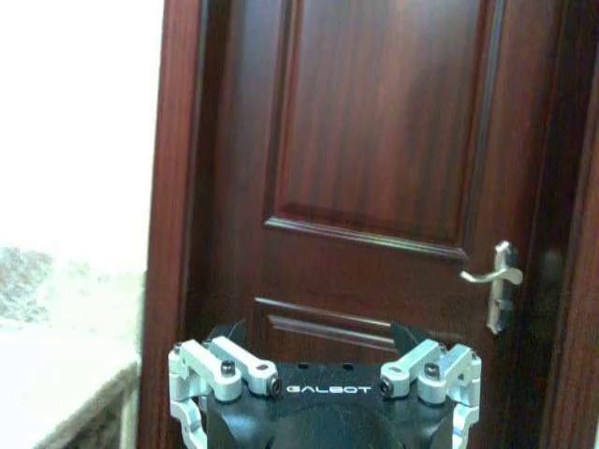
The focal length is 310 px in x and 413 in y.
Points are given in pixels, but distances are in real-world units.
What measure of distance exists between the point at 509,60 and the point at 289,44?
450 mm

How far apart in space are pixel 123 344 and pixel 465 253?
70.4 cm

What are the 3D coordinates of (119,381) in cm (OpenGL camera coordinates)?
(-32.4, -20.4, -52.9)

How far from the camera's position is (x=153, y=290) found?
1.873 ft

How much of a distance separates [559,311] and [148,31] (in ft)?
2.80

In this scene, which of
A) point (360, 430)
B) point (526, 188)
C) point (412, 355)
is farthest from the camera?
point (526, 188)

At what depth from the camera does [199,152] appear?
58.0 centimetres

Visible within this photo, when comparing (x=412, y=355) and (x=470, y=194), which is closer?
(x=412, y=355)

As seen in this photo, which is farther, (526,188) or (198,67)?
(526,188)

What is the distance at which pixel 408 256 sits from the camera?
64.9cm

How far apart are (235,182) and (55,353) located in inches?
15.64

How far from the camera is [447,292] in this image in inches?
25.42

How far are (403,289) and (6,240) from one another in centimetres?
81.1

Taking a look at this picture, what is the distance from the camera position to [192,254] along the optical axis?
0.59m

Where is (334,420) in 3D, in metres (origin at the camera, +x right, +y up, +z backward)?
(0.011, -0.053, -0.111)

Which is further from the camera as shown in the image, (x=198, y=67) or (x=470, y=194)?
(x=470, y=194)

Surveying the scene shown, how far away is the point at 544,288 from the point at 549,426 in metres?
0.18

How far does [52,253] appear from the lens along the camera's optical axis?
59.4 centimetres

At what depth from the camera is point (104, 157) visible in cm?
59.3

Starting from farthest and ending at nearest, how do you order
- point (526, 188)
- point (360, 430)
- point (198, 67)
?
point (526, 188) > point (198, 67) > point (360, 430)

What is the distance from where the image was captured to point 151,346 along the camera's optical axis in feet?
1.89

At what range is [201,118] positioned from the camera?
0.58m

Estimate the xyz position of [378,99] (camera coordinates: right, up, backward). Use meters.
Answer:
(0.155, 0.199, -0.639)
